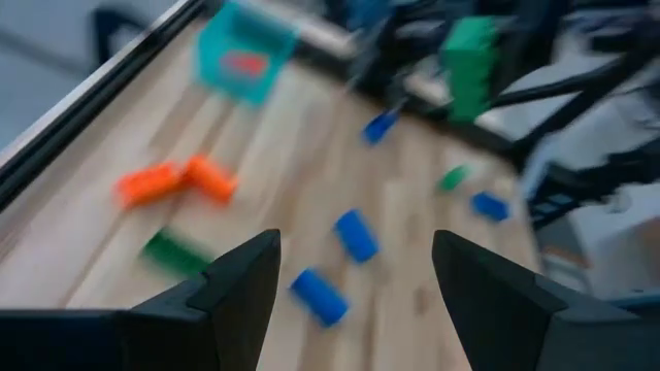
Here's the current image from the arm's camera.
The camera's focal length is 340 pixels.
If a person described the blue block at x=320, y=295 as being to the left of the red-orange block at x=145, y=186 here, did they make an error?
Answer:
yes
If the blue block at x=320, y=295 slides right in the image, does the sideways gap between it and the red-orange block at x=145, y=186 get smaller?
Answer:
no
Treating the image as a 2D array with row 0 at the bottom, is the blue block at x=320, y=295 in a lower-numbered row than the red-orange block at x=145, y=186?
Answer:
yes
